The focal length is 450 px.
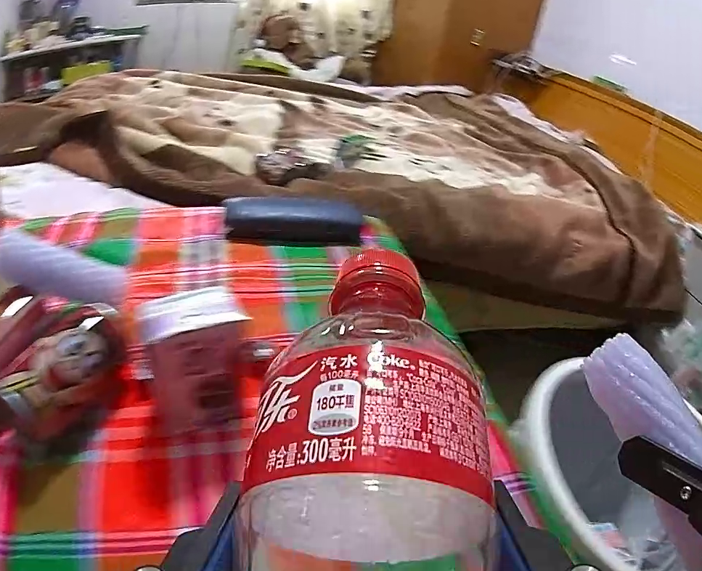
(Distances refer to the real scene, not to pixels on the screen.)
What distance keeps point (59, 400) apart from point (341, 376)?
177mm

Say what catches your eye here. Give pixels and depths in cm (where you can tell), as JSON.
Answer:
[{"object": "brown blanket", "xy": [409, 168], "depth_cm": 96.2}, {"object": "crushed red wrapper", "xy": [41, 372], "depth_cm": 18.8}, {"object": "dark case", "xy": [294, 219], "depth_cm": 43.7}, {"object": "small pink carton", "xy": [191, 356], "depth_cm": 20.7}, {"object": "empty clear cola bottle", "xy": [366, 443]}]

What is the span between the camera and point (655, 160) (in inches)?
49.81

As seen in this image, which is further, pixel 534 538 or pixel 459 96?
pixel 459 96

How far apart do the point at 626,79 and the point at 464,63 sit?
0.790 m

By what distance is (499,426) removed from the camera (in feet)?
0.895

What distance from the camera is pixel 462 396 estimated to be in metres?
0.105

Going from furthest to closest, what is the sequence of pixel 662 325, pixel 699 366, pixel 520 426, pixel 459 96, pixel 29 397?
pixel 459 96 > pixel 662 325 > pixel 699 366 > pixel 520 426 > pixel 29 397

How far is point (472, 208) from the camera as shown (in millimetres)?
769

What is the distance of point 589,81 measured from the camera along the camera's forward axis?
1.577 metres

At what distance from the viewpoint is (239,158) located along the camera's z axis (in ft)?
2.701

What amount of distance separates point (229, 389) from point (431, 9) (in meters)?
2.290

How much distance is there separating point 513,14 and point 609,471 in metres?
2.262

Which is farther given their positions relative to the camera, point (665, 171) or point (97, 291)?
point (665, 171)

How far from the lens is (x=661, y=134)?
48.95 inches

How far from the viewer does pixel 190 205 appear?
62.0 centimetres

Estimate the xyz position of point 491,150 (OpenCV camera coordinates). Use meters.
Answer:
(0.435, -0.442, 1.330)

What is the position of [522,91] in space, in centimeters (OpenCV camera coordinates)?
(80.1, -97.6, 192.1)
